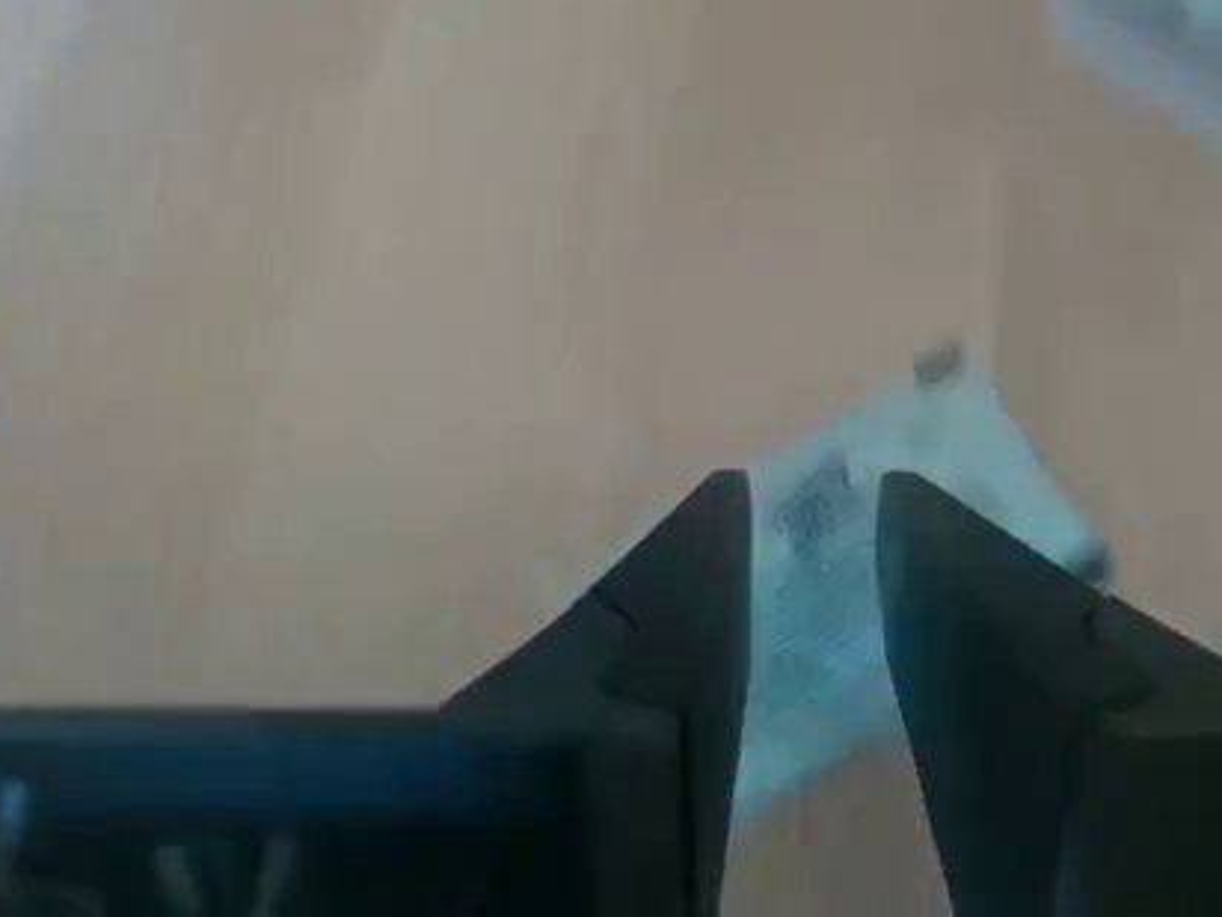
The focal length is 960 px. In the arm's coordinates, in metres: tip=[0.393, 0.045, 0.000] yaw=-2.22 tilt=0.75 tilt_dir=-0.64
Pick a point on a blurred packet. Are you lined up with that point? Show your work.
Blurred packet: at (817, 609)
Going straight down, the gripper lands at: (809, 558)
Gap right in the picture ≈ 0.001 m
Gap up in the picture ≈ -0.007 m
Picture right, in the arm's axes = (cos(yaw), sin(yaw)) = (cos(-2.22), sin(-2.22)) = (-0.605, -0.797)
Picture up, in the arm's axes = (-sin(yaw), cos(yaw)) = (0.797, -0.605)
Move = gap right · picture right + gap up · picture up = 0.001 · (-0.605, -0.797) + (-0.007) · (0.797, -0.605) = (-0.006, 0.003) m
Target = tip + move = (0.393, 0.045) + (-0.006, 0.003) = (0.387, 0.048) m
Distance to move = √((-0.006)² + 0.003²) = 0.007 m
Lined up (within 0.02 m)? 0.007 < 0.02, so yes
